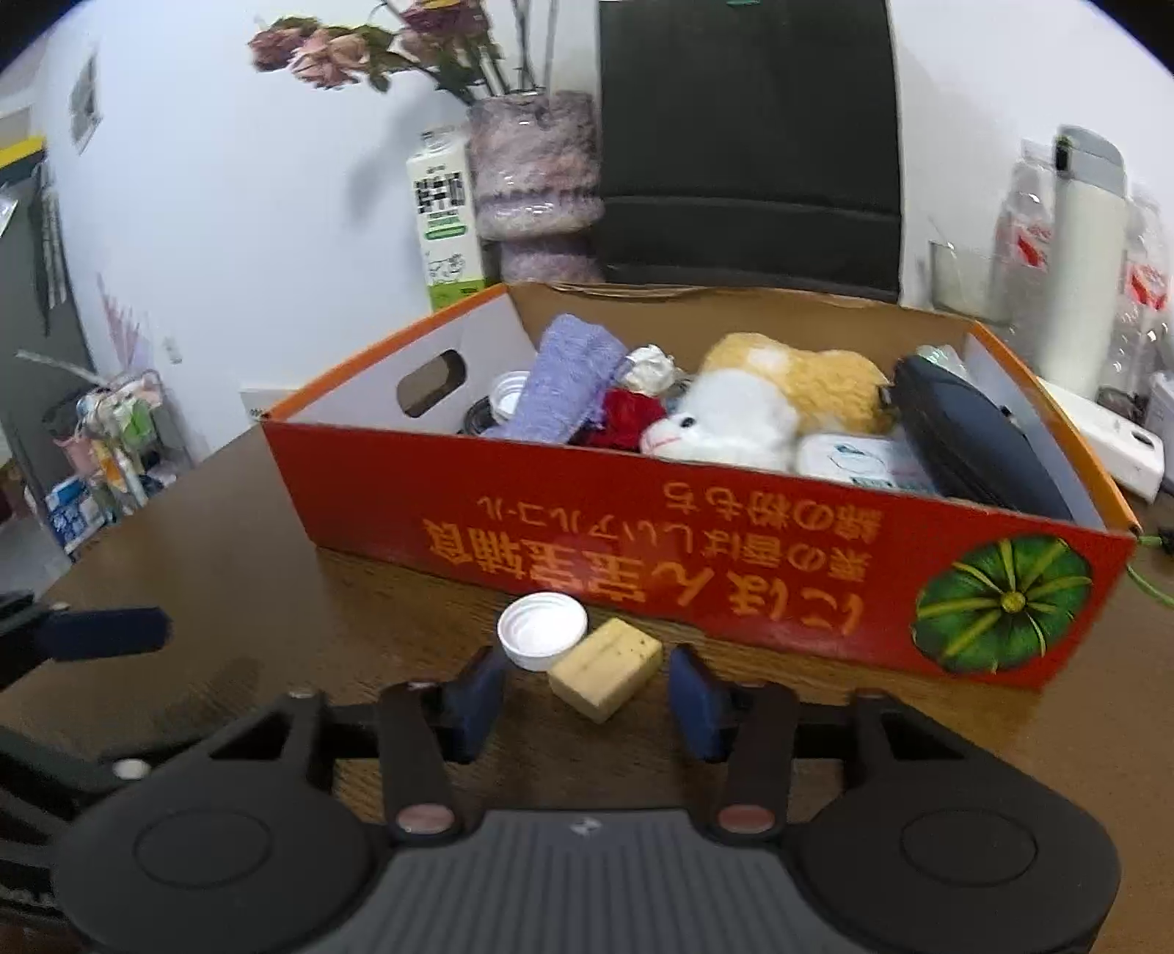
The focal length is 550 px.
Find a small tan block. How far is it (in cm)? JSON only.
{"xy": [604, 666], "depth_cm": 16.2}
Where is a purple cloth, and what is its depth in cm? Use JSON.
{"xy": [565, 386], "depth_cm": 24.0}
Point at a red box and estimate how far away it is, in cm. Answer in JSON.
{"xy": [660, 529], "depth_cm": 15.6}
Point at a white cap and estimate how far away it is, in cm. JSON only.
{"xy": [543, 629], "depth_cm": 18.0}
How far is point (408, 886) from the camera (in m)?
0.04
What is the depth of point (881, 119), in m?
0.27
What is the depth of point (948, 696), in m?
0.15
